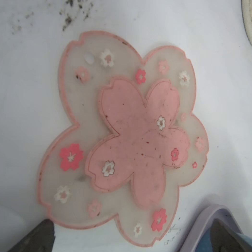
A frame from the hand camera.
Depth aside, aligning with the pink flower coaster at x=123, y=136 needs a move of 5 millimeters to the left and 34 millimeters up.
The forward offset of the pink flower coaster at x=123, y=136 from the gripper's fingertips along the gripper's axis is 47 millimeters.
